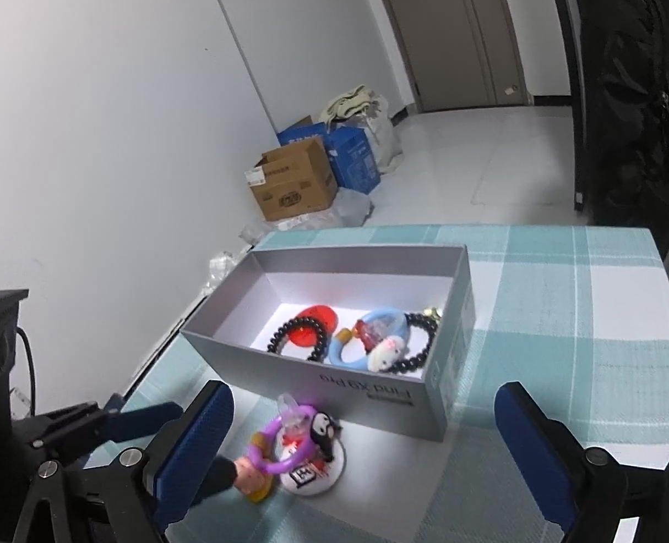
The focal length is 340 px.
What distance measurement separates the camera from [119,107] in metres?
0.790

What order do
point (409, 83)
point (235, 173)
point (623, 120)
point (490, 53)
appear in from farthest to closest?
point (409, 83) > point (490, 53) > point (235, 173) > point (623, 120)

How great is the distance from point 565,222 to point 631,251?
2.668 ft

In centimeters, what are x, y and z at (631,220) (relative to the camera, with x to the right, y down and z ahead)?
(37.0, -7.1, 30.3)

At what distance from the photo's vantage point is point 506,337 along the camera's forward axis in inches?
7.72

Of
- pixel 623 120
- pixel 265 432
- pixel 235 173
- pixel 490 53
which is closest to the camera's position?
pixel 265 432

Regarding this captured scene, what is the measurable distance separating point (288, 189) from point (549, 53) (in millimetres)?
1890

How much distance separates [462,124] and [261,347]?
202.9 centimetres

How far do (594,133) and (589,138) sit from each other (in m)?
0.043

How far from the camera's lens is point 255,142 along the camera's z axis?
1.246 metres

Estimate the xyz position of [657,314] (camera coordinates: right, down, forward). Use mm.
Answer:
(212, 26, 147)

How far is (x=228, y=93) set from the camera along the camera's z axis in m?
1.106

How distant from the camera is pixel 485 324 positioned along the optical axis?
212mm

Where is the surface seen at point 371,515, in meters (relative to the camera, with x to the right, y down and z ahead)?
(0.016, 0.124, 0.140)

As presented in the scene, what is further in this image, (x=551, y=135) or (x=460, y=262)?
(x=551, y=135)

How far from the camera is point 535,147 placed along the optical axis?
1304mm

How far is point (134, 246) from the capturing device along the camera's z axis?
2.967 feet

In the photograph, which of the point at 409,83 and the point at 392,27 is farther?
the point at 409,83

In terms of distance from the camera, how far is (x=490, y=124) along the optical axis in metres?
1.704

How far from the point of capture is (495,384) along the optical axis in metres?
0.174

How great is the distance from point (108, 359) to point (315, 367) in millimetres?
985

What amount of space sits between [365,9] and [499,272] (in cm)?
234.8
